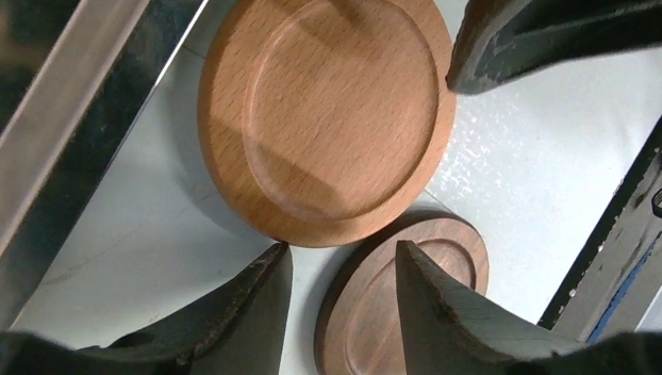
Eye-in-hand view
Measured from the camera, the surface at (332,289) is 16.9 centimeters away.
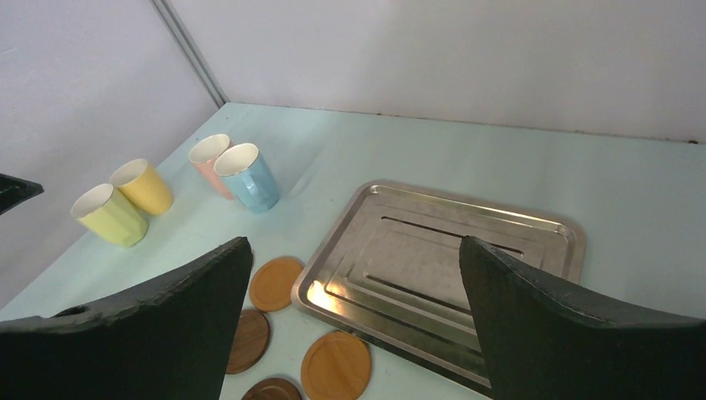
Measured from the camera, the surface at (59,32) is 72.2 centimeters away.
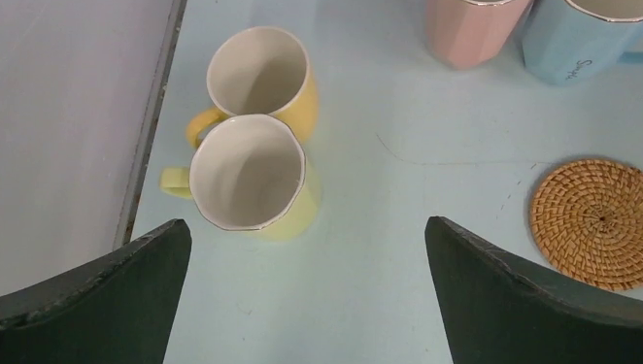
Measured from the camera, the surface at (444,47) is 36.4 centimeters away.
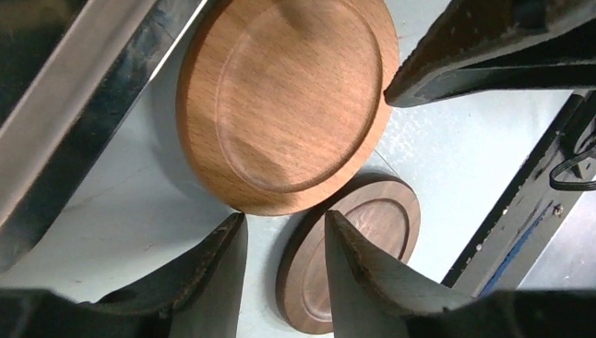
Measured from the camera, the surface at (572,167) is 31.1 centimeters away.
